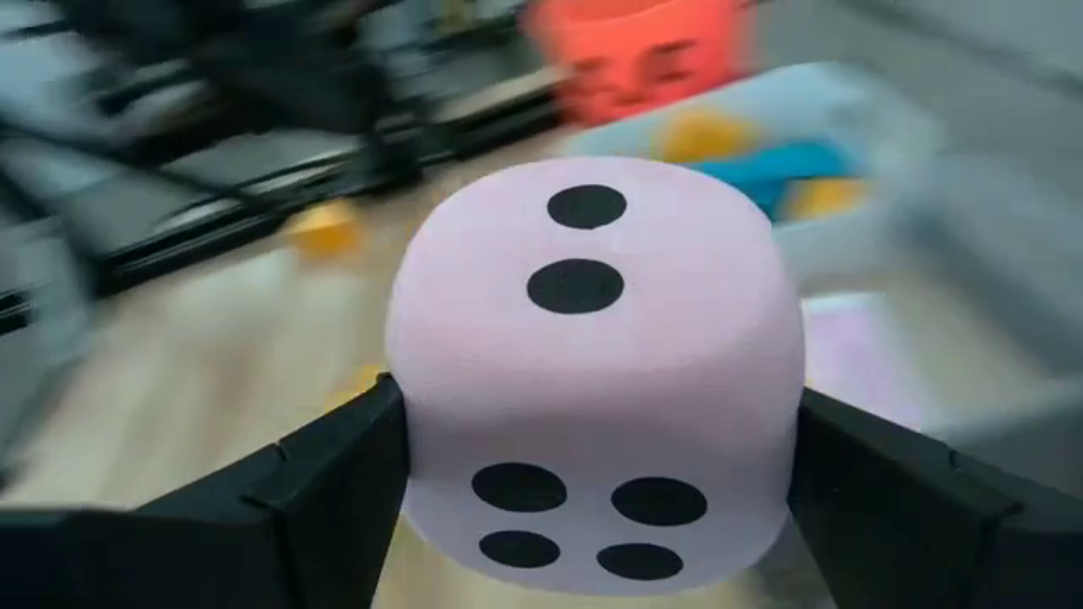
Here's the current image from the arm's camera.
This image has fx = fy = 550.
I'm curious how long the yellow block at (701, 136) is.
approximately 7.2 cm
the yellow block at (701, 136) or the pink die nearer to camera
the pink die
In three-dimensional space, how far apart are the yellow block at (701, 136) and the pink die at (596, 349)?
approximately 34.9 cm
